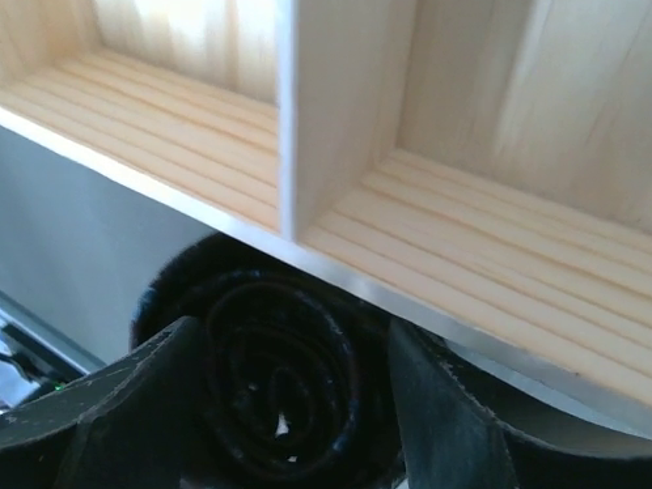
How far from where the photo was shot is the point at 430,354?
0.362 feet

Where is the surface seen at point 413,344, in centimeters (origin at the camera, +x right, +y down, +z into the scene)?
(2.0, 2.4, 12.1)

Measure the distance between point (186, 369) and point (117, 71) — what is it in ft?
0.312

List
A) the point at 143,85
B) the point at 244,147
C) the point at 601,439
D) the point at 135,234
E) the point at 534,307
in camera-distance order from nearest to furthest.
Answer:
1. the point at 601,439
2. the point at 534,307
3. the point at 244,147
4. the point at 143,85
5. the point at 135,234

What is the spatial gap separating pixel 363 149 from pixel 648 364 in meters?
0.067

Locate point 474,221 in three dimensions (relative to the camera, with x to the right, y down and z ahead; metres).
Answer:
(0.032, -0.005, 0.111)

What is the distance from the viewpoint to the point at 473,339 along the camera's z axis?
92 mm

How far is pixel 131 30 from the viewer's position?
159 millimetres

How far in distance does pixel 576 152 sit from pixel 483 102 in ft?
0.072

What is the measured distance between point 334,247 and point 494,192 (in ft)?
0.141

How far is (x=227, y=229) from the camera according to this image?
0.112m

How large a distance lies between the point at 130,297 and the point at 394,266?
222mm

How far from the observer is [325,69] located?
0.287 ft

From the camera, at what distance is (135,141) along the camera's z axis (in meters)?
0.128

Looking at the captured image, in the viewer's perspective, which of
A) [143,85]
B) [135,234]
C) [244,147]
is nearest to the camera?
[244,147]

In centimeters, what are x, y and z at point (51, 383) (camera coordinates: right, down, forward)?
(-23.6, 12.0, 42.6)

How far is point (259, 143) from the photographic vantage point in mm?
131

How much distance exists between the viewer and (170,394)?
0.371 ft

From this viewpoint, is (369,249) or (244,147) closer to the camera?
(369,249)

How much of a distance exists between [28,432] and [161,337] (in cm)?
5.3

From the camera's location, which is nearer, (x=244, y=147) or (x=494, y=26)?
(x=494, y=26)

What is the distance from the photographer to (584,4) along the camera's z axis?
0.311 feet
